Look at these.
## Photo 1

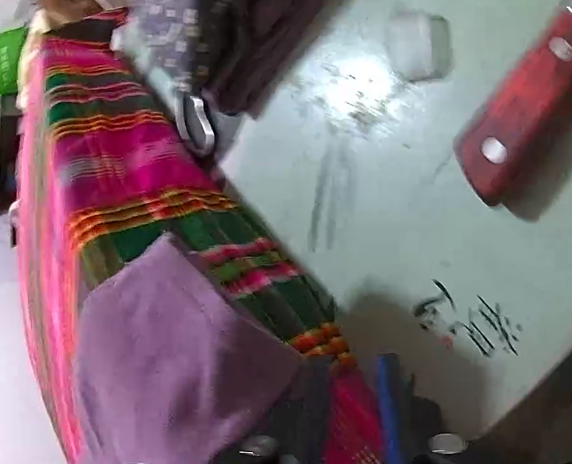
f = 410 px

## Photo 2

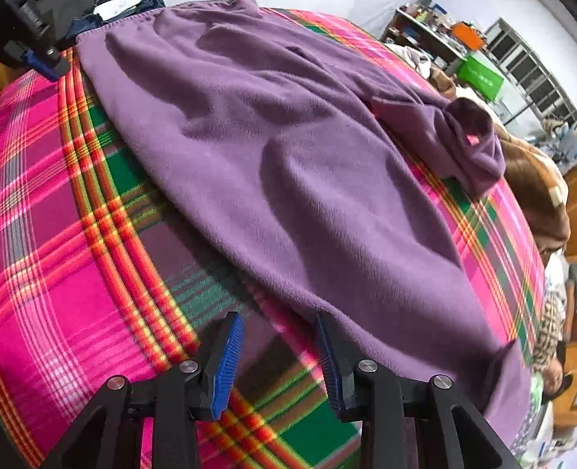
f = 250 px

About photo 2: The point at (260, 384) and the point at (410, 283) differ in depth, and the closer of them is the point at (260, 384).
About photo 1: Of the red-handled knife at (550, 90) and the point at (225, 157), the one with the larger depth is the point at (225, 157).
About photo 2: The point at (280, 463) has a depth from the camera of one hundred three millimetres.
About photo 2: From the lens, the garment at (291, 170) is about one hundred sixty-two millimetres away.
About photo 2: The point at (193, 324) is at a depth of one hundred twenty-six millimetres.
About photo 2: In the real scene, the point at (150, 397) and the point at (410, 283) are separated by one hundred fifty-one millimetres, point to point.
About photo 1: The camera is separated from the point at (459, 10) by one hundred thirty-two millimetres.
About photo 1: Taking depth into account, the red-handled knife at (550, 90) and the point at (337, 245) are one hundred twenty millimetres apart.
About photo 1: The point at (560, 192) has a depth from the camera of one hundred sixteen millimetres.
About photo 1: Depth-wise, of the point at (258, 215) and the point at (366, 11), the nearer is the point at (366, 11).
